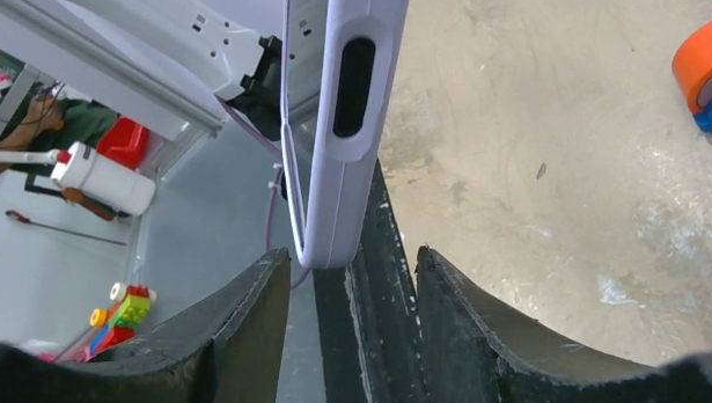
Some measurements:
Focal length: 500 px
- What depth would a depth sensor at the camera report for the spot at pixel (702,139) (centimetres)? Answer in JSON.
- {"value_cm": 32.0}
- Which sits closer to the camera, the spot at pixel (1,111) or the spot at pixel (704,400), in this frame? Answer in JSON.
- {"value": "spot at pixel (704,400)"}
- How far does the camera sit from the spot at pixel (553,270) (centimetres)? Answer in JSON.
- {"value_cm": 35.4}
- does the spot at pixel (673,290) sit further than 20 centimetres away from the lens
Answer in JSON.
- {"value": true}
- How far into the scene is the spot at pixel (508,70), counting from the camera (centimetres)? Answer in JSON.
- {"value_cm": 46.6}
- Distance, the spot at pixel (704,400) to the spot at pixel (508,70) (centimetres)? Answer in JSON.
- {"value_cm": 46.9}
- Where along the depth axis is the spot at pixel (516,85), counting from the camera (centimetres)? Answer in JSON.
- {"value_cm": 45.0}
